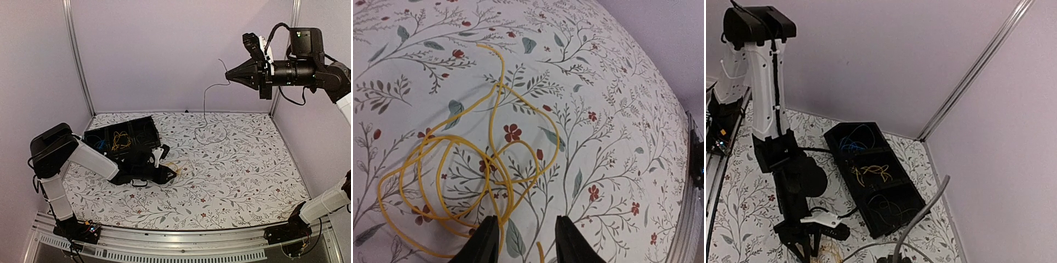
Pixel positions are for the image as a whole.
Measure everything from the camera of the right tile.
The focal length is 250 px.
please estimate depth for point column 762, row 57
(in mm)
364mm
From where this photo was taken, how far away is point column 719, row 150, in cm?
56.6cm
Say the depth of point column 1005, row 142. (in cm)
69.6cm
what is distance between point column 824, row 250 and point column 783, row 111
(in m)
0.340m
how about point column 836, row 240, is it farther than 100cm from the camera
No
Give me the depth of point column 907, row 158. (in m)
0.922m
